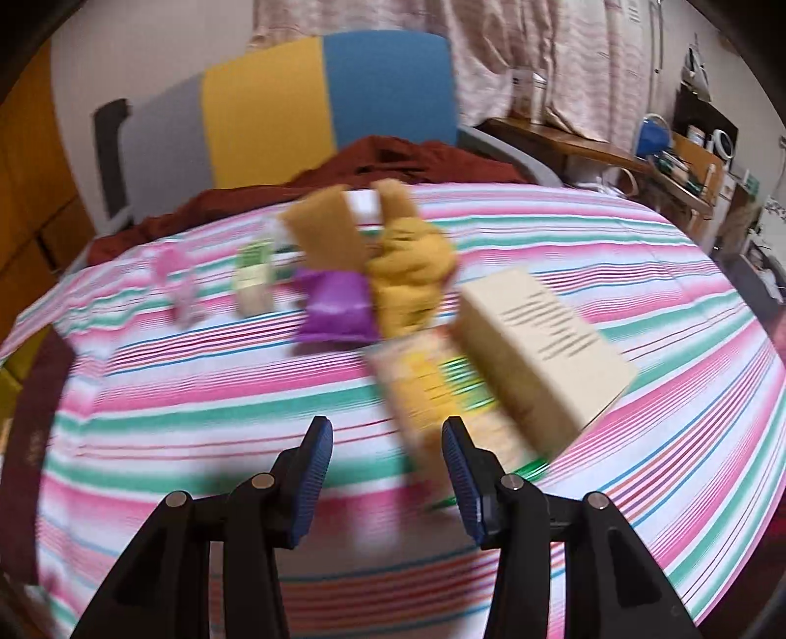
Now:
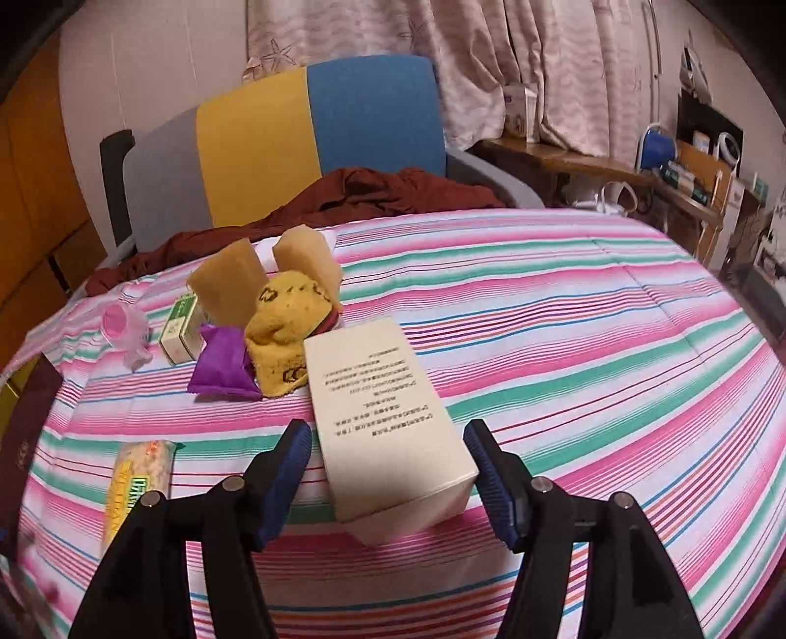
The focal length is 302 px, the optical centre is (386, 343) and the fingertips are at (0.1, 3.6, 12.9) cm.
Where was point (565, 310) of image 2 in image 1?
[610, 275]
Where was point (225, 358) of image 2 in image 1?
[342, 302]
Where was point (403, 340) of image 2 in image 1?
[539, 286]
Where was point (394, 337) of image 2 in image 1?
[533, 283]
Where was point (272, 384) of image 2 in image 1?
[395, 328]
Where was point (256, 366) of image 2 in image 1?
[382, 309]
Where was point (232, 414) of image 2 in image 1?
[348, 362]
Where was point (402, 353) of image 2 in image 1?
[549, 295]
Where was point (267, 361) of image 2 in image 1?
[398, 302]
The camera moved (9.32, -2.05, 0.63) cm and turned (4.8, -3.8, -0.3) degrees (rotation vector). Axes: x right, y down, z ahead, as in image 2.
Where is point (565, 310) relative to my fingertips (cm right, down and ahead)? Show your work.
Match in image 1: (610, 275)
Lens distortion: too large to triangulate
Estimated depth ≈ 21.9 cm
Right of the camera ≈ 15.0 cm
Down from the camera ≈ -2.7 cm
From the fingertips = (right, down, depth) − fingertips = (15.0, -2.7, 21.9) − (0.1, 3.6, 12.9) = (14.9, -6.3, 9.0) cm
Between the fingers? no
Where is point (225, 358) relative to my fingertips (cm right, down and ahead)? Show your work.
Match in image 1: (342, 302)
Lens distortion: too large to triangulate
Estimated depth ≈ 18.0 cm
Right of the camera ≈ -10.6 cm
Down from the camera ≈ 1.0 cm
From the fingertips = (right, down, depth) − fingertips = (-10.6, 1.0, 18.0) − (0.1, 3.6, 12.9) = (-10.7, -2.6, 5.1) cm
Between the fingers? no
